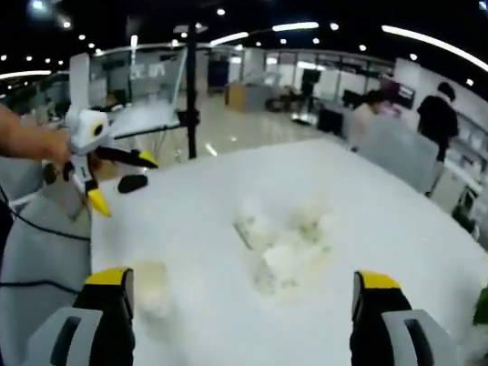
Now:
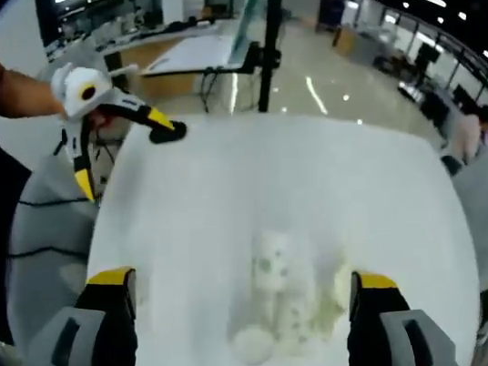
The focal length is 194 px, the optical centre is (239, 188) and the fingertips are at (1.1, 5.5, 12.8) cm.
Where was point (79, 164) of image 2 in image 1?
[90, 186]
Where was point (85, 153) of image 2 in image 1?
[94, 178]
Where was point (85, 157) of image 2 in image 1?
[94, 181]
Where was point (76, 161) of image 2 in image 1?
[86, 184]
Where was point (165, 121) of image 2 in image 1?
[153, 159]
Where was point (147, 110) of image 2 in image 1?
[138, 152]
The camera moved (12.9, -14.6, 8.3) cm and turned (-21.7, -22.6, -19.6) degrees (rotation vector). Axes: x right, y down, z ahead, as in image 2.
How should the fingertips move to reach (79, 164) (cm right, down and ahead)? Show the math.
In image 1: (90, 186)
Lens distortion: too large to triangulate
Estimated depth ≈ 19.5 cm
Right of the camera ≈ -21.9 cm
Down from the camera ≈ -3.2 cm
From the fingertips = (right, down, depth) - fingertips = (-21.9, -3.2, 19.5) - (1.1, 5.5, 12.8) = (-23.0, -8.7, 6.7) cm
Between the fingers? no
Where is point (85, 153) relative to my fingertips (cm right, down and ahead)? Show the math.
In image 1: (94, 178)
Lens distortion: too large to triangulate
Estimated depth ≈ 20.5 cm
Right of the camera ≈ -21.9 cm
Down from the camera ≈ -4.9 cm
From the fingertips = (right, down, depth) - fingertips = (-21.9, -4.9, 20.5) - (1.1, 5.5, 12.8) = (-23.0, -10.4, 7.7) cm
Between the fingers? no
